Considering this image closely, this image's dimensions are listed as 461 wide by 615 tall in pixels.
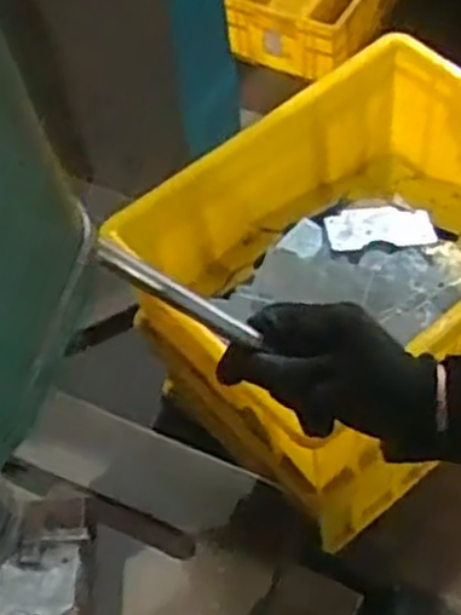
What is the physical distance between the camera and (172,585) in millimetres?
516

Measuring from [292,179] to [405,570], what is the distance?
37.5 centimetres

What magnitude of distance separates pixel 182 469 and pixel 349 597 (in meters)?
0.24

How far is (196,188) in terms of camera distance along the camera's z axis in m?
0.78

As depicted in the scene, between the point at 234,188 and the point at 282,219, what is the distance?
7.3 centimetres

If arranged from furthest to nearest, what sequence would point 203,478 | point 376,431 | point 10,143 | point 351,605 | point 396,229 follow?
1. point 396,229
2. point 351,605
3. point 203,478
4. point 376,431
5. point 10,143

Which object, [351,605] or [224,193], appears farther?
[224,193]

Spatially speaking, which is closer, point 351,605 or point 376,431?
point 376,431

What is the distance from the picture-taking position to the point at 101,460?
571 millimetres

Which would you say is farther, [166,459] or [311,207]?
[311,207]

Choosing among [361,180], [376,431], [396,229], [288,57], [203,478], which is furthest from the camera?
[288,57]

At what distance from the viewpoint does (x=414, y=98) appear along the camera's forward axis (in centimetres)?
86.1

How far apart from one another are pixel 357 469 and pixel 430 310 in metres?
0.14

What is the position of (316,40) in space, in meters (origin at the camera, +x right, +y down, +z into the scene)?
(0.209, -0.633, 2.258)

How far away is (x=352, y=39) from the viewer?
7.467ft

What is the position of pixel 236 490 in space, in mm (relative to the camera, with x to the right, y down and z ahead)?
(4, 113, 549)

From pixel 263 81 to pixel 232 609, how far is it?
2022 mm

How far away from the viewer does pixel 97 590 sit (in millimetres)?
515

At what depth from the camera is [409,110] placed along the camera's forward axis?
875 mm

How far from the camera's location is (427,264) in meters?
0.78

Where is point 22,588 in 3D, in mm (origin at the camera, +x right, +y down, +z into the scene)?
(-115, 155, 490)

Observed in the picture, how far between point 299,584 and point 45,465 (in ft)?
0.85

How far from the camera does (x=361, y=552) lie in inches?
31.94
